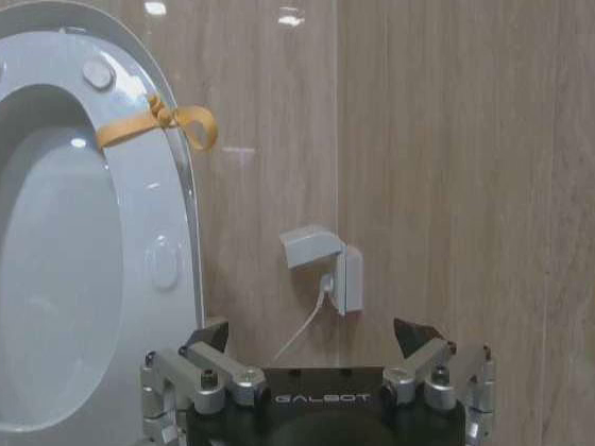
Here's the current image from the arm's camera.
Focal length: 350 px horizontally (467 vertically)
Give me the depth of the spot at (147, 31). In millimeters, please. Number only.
726

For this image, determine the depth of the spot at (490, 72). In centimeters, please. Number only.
40.2

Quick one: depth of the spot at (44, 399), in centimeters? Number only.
42.2

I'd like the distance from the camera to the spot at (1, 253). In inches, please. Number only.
16.9

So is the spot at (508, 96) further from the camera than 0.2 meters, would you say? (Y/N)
Y

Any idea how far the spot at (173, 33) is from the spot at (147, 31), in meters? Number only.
0.054

